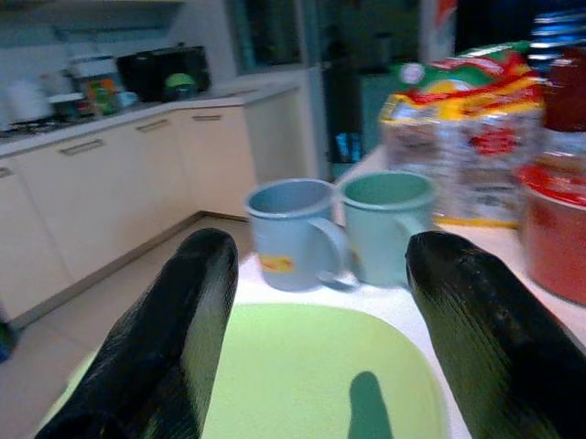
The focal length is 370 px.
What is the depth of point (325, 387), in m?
0.230
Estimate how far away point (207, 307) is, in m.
0.073
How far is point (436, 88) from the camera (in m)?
0.420
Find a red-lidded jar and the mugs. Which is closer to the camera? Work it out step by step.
Red-lidded jar: pixel (553, 234), depth ~ 26.7 cm
Mugs: pixel (293, 234), depth ~ 30.1 cm
Compare the depths: 26.7 < 30.1
Answer: red-lidded jar
